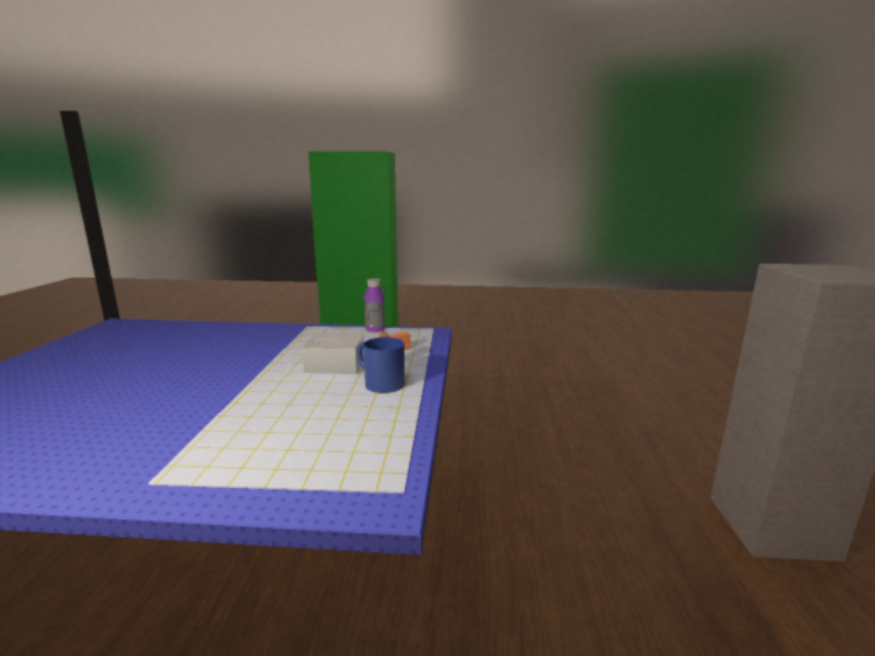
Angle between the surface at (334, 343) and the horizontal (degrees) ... 3
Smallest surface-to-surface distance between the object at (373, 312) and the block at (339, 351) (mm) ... 165
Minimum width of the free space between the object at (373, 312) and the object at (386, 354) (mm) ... 250
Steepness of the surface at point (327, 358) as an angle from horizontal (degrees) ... 90
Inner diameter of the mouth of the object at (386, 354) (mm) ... 69
